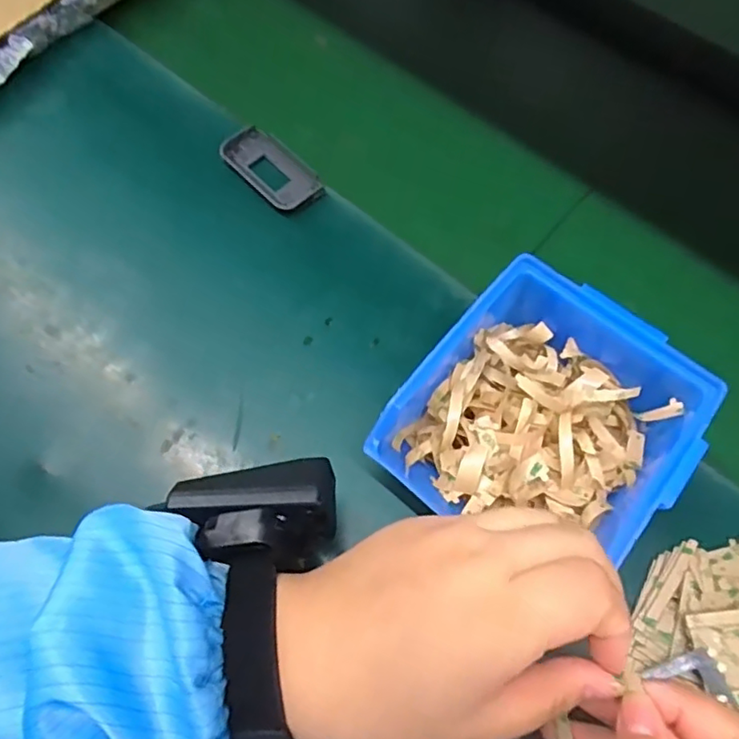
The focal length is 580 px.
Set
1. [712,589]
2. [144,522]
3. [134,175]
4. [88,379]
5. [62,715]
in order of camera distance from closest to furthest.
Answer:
1. [62,715]
2. [144,522]
3. [712,589]
4. [88,379]
5. [134,175]

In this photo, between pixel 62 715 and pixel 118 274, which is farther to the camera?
pixel 118 274

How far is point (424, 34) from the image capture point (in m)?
0.77

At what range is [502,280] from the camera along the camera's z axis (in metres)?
0.30

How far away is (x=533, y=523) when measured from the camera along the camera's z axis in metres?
0.22

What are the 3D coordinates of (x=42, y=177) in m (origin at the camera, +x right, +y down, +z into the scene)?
(-0.222, -0.130, 0.395)

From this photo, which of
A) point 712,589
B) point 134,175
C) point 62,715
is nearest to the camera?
point 62,715

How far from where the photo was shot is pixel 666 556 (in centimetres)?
30.5

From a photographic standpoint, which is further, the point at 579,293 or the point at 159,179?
the point at 159,179

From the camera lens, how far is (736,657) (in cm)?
27.8

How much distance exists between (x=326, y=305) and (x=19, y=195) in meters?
0.22

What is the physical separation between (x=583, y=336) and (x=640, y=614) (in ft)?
0.47

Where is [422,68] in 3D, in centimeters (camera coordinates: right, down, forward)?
(7.3, -41.3, 79.9)

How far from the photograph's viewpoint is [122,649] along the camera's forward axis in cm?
20.2

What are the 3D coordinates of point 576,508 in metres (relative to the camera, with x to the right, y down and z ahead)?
(0.103, 0.069, 0.288)

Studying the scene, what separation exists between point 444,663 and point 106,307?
0.29 meters

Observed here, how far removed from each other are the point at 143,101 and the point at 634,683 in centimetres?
45.1

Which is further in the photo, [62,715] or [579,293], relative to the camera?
[579,293]

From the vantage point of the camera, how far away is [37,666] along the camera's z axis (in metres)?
0.19

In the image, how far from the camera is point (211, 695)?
192 mm

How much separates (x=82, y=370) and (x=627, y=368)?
312 millimetres

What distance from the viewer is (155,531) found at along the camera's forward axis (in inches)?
8.70
